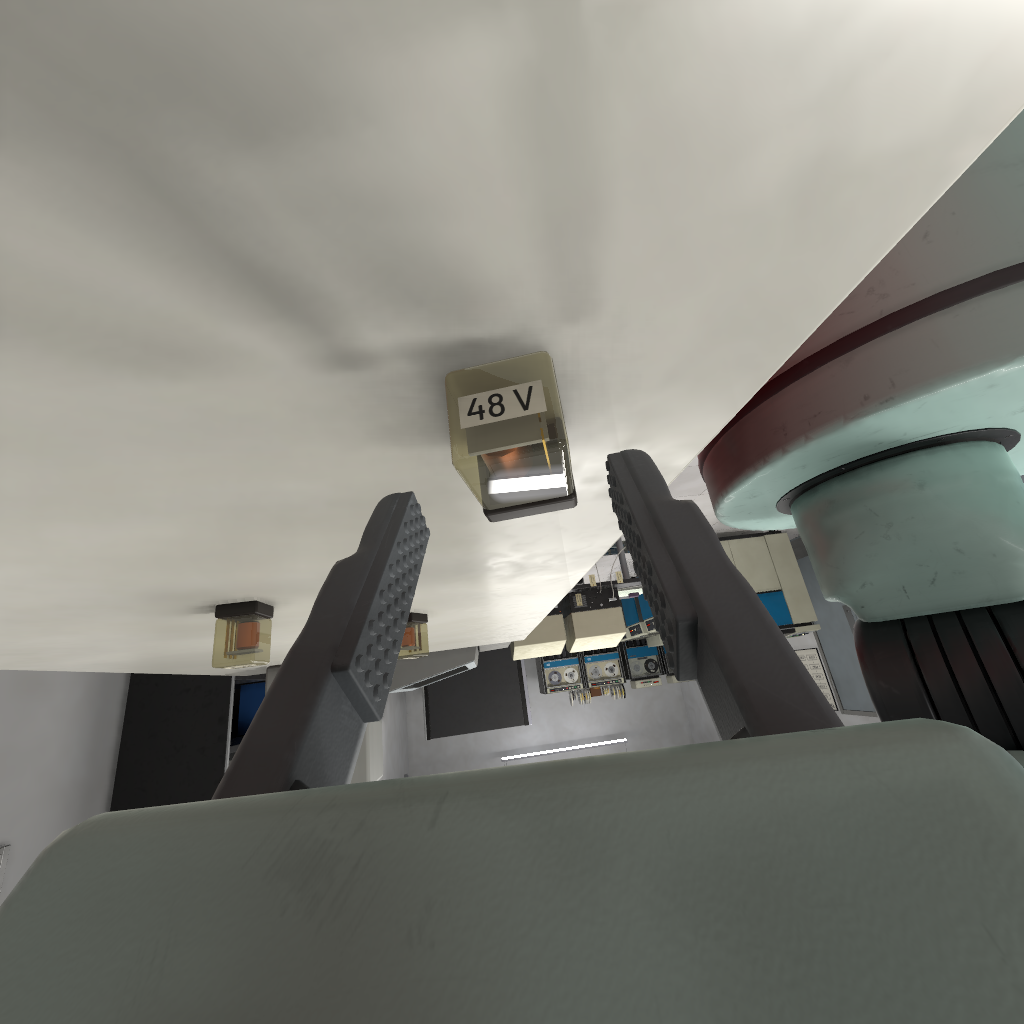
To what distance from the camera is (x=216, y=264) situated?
10.1cm

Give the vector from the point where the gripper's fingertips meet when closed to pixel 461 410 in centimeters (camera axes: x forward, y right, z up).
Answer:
(0.2, -1.6, 2.2)

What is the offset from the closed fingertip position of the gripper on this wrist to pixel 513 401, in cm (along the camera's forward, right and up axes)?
(0.0, 0.0, 2.4)

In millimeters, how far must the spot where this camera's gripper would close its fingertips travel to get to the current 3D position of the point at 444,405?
48

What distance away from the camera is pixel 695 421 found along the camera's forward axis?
0.651 feet

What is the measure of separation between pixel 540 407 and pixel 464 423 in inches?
0.91

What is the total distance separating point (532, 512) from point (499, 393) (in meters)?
0.054

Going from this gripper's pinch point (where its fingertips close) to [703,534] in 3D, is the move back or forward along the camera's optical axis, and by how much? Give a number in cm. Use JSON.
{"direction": "back", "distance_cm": 5.1}

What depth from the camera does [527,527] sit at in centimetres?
30.9

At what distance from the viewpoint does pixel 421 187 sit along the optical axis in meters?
0.091

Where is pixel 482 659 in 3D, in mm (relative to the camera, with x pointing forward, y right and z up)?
(3702, -241, -1207)

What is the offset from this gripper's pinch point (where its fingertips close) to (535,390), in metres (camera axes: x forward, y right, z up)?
(0.000, 0.007, 0.027)

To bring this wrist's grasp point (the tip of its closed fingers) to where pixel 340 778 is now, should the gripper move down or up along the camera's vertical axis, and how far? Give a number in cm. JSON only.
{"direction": "down", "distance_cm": 5.2}

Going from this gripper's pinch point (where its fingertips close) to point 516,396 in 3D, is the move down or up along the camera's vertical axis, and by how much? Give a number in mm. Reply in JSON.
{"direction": "up", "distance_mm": 25}

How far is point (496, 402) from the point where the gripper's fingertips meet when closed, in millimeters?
24

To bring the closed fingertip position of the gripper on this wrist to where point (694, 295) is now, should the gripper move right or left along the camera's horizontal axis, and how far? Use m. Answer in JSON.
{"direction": "right", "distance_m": 0.051}

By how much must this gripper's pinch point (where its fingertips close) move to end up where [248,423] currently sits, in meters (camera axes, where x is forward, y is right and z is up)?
(0.023, -0.092, 0.022)

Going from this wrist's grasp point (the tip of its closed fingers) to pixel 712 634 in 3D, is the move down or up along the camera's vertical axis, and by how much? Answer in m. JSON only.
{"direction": "down", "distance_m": 0.027}

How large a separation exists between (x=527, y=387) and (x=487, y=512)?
0.054 m

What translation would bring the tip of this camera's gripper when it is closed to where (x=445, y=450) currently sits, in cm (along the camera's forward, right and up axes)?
(5.9, -2.9, 1.7)
